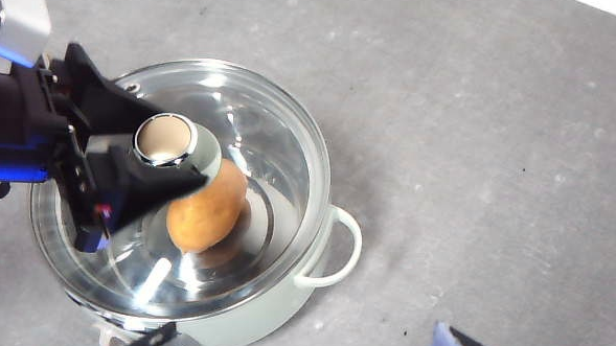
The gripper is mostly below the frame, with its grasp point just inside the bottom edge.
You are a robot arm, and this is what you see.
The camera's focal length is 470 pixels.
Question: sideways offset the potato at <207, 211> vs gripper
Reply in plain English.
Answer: 86 mm to the left or so.

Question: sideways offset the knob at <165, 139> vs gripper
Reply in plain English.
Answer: 98 mm to the left or so.

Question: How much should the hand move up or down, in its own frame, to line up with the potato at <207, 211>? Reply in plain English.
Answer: It's 50 mm down in the gripper's frame.

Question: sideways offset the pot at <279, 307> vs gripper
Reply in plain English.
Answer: 23 mm to the left or so.

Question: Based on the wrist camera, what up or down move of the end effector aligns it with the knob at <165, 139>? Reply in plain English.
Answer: The knob at <165, 139> is 20 mm up.

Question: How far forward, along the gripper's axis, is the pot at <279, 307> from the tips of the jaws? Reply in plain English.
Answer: It's 235 mm.

